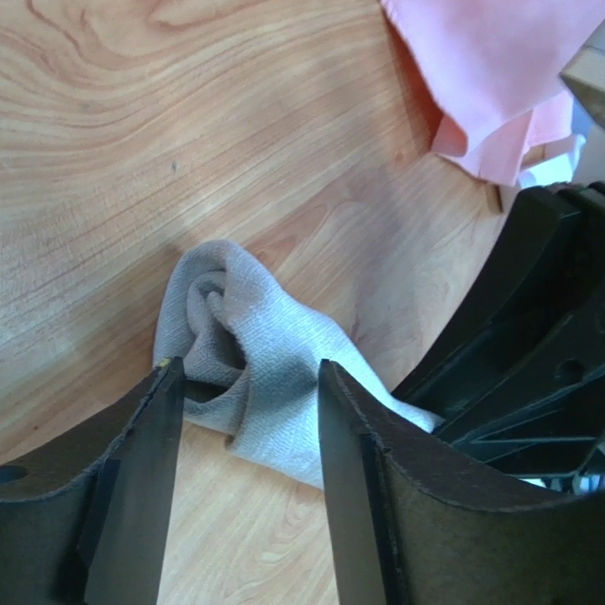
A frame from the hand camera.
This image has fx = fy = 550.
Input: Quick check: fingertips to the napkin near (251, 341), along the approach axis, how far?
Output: ~6 millimetres
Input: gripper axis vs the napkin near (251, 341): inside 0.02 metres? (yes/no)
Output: yes
